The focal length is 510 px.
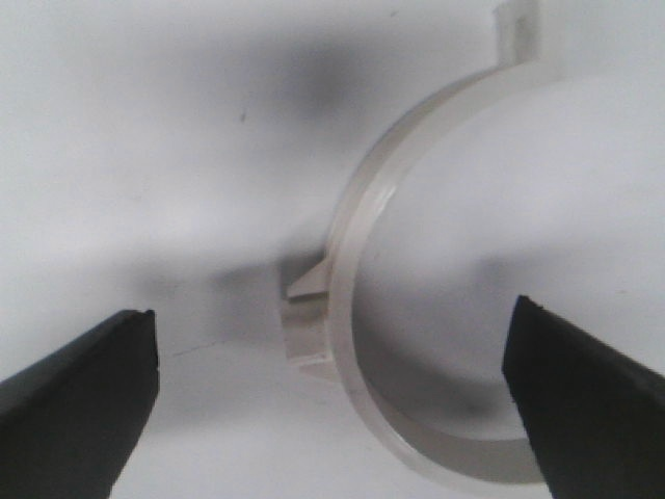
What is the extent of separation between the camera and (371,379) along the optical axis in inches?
5.73

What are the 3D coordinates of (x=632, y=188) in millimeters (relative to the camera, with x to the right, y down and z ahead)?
(85, -11, 145)

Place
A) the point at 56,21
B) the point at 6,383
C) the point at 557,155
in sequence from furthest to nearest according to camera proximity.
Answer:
the point at 557,155 > the point at 56,21 > the point at 6,383

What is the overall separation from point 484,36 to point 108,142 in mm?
98

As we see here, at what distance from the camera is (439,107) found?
12.6 cm

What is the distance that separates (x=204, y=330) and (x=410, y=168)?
0.07 metres

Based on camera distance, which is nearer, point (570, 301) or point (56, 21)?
point (56, 21)

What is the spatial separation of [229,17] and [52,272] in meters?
0.08

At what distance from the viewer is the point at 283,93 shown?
130 mm

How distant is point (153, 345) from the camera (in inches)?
4.03

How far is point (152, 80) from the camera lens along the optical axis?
0.12 m

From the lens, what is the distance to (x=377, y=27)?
0.13 meters

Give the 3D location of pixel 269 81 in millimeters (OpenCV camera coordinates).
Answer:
(-16, -37, 129)

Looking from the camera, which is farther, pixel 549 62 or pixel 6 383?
pixel 549 62

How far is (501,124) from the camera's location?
139mm

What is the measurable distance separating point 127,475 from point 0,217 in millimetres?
79

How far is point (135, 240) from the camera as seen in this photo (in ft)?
0.43

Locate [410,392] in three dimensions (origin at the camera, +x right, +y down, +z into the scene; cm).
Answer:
(2.3, 4.8, 14.9)

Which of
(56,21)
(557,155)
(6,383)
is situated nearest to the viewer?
(6,383)

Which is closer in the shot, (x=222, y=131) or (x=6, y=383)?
(x=6, y=383)

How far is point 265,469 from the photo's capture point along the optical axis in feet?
0.50
